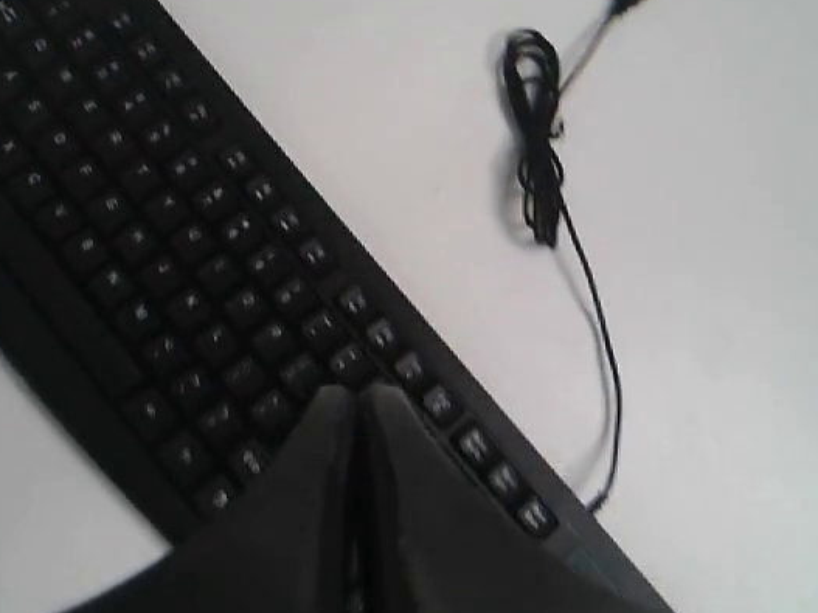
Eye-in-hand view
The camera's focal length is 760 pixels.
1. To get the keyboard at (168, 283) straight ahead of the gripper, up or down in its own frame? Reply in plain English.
To aim directly at the keyboard at (168, 283), the end effector must shift, in its own frame, down.
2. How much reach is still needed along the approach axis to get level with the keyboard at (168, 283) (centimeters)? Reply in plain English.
The fingertips would come level with the keyboard at (168, 283) after a forward move of 20.9 cm.
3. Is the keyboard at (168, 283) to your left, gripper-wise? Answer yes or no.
Yes.
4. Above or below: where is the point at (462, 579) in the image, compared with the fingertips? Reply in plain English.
The point at (462, 579) appears below the fingertips in the image.
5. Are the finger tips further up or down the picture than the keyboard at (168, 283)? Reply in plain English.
In the picture, the finger tips appear further down.
